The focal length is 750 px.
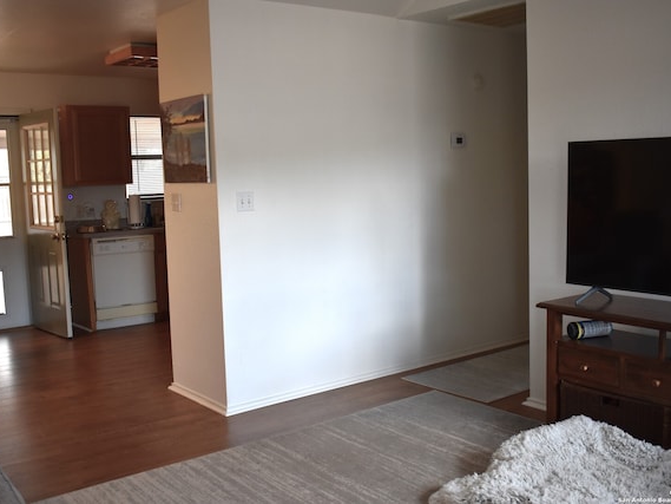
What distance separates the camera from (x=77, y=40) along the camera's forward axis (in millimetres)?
5356

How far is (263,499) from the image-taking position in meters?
3.16

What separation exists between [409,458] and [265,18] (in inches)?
100

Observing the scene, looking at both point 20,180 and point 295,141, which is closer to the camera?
point 295,141

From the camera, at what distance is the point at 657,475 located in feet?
9.81

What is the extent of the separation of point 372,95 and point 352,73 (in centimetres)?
20

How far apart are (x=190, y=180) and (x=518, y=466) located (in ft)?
8.01

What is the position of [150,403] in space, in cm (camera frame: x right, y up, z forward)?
(-113, -92, 460)

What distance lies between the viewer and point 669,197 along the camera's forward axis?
3.29 metres

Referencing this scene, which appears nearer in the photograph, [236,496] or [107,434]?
[236,496]

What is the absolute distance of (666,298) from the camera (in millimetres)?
3609

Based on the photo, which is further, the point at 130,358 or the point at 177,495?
the point at 130,358

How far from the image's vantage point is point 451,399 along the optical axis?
14.4ft

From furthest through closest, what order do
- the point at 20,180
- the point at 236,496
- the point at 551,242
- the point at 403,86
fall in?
1. the point at 20,180
2. the point at 403,86
3. the point at 551,242
4. the point at 236,496

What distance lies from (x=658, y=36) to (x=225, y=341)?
2.75 m

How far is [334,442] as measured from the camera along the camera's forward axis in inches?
149

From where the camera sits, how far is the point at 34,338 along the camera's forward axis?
263 inches

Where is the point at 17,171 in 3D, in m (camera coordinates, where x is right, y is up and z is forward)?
(-3.00, 0.76, 7.09)

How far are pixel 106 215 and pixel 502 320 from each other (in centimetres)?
385

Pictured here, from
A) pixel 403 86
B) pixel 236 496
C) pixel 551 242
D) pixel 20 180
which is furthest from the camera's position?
pixel 20 180

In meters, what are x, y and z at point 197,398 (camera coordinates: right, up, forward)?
(-0.85, -0.90, 4.61)

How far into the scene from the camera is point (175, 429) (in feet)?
13.5

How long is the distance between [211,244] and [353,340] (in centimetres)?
116
